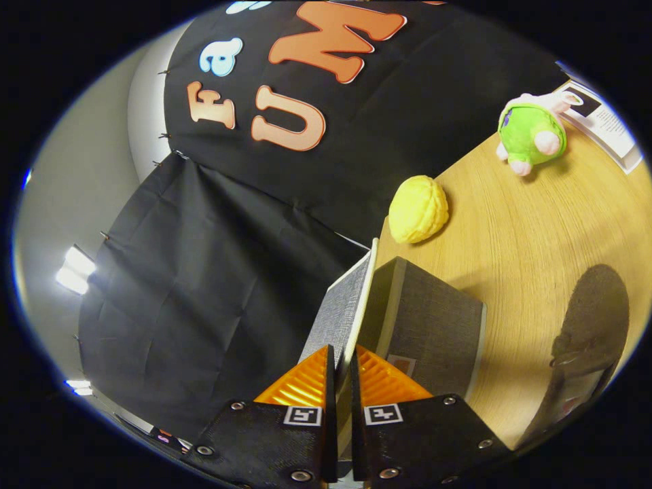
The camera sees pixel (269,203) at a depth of 103.4 centimeters.
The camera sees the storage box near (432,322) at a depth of 20.4 centimeters.
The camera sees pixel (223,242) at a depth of 97.3 centimeters.
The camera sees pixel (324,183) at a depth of 91.9 centimeters.
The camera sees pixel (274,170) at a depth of 96.9 centimeters.
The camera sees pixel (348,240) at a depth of 108.6 centimeters.
